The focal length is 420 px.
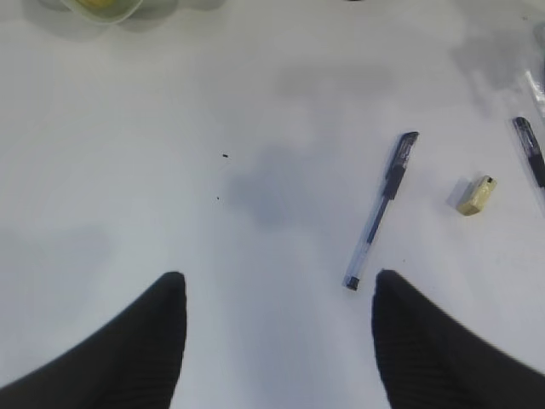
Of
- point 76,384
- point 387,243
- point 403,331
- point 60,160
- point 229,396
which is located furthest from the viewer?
point 387,243

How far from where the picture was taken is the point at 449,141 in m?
0.38

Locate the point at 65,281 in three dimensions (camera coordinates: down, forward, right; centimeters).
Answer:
(6.4, 29.7, -14.6)

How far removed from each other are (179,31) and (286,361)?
0.28m

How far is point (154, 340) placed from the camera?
9.2 centimetres

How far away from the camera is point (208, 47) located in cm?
36.6

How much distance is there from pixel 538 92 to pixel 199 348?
39.3 cm

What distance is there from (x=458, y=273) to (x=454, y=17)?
0.25 meters

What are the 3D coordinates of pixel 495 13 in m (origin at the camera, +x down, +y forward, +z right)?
(-0.182, 0.433, 0.228)

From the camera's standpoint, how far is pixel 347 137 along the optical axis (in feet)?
1.20

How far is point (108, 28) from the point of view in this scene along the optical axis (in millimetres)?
355

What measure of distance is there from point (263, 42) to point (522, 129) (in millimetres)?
253

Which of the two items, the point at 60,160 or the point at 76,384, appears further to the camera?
the point at 60,160

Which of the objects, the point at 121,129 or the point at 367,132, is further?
the point at 367,132

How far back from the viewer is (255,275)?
0.32 metres

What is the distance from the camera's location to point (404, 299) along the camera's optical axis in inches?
3.89

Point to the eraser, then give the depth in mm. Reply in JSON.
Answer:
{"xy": [477, 194], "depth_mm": 349}

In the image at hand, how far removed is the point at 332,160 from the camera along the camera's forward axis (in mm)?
357
